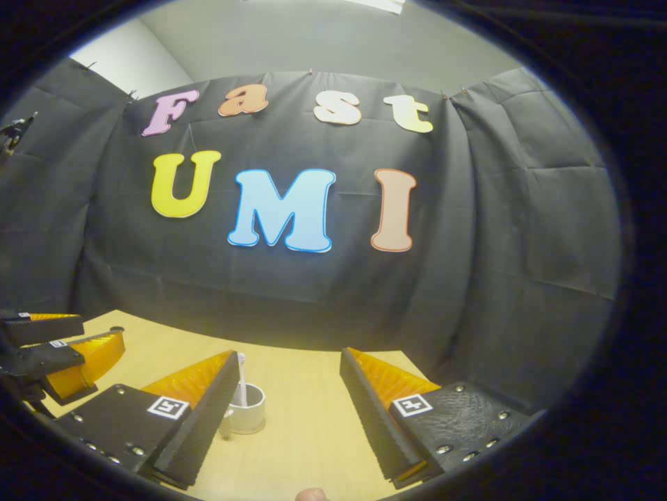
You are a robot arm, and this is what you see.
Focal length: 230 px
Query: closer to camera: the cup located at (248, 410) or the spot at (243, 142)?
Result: the cup located at (248, 410)
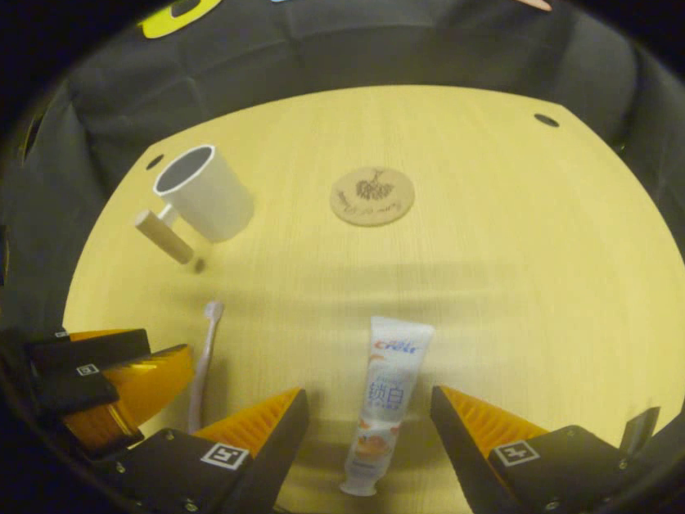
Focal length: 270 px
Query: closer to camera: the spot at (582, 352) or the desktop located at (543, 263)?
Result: the spot at (582, 352)
